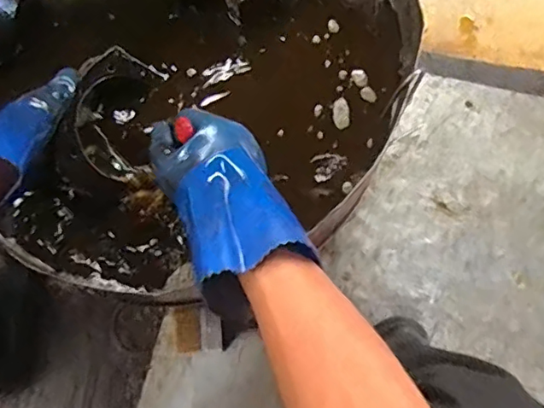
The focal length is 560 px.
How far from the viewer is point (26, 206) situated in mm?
604

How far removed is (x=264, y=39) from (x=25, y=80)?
1.000ft

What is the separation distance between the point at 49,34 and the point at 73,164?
18.4 centimetres

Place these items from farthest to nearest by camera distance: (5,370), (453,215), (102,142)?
(453,215) > (5,370) > (102,142)

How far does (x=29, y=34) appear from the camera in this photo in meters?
0.646

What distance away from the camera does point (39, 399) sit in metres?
0.862

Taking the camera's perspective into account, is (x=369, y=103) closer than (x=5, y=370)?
Yes

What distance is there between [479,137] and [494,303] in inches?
10.94

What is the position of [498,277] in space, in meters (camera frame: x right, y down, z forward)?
(0.365, 0.118, 0.940)

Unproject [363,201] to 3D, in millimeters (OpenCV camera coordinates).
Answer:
(150, -7, 940)

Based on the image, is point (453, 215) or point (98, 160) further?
point (453, 215)

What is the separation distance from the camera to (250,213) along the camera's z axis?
420mm

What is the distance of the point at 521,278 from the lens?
944 mm

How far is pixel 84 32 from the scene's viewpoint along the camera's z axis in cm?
68.3

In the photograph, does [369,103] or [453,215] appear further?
[453,215]

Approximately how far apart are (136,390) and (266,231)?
1.956 feet

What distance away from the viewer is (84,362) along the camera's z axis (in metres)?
0.876

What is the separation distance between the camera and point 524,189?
967 millimetres

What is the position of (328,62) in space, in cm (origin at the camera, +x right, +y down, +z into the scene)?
(6.6, -17.0, 66.4)

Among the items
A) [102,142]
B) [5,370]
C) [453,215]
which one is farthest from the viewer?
[453,215]

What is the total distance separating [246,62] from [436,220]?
461 millimetres

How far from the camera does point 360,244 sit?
924mm

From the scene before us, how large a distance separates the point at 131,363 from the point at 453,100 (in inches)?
27.67
